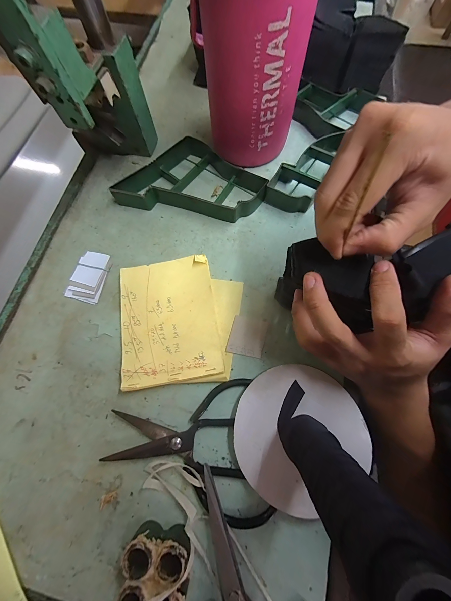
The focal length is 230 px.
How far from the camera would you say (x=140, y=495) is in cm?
23.7

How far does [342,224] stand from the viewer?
0.493ft

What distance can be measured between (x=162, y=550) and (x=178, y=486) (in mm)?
45

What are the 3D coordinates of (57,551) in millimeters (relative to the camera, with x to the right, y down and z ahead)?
(-161, 242, 225)

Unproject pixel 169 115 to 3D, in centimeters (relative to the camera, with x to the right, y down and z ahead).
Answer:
(-9.8, -32.3, 40.9)

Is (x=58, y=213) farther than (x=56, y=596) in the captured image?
Yes

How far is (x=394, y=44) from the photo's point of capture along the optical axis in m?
0.335

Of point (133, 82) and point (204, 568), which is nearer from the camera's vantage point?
point (204, 568)

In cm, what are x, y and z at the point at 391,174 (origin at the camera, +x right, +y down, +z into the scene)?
(9.4, -7.1, 13.2)

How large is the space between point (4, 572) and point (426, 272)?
0.461 metres

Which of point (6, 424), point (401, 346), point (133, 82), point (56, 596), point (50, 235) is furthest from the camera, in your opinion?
point (50, 235)

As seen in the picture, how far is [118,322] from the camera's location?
28.8 centimetres

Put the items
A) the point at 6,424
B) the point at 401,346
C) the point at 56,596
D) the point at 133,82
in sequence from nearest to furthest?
the point at 401,346
the point at 56,596
the point at 6,424
the point at 133,82

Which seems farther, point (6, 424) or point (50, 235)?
point (50, 235)

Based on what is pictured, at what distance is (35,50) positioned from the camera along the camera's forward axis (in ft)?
0.619

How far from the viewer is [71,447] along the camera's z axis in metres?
0.255

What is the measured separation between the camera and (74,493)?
0.238 m

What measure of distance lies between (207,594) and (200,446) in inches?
4.71

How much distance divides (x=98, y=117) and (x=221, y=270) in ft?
0.845

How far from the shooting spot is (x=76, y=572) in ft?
0.723

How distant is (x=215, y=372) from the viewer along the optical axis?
25.6 centimetres

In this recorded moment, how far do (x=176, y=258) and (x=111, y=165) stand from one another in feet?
0.681

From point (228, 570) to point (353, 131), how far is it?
0.368m
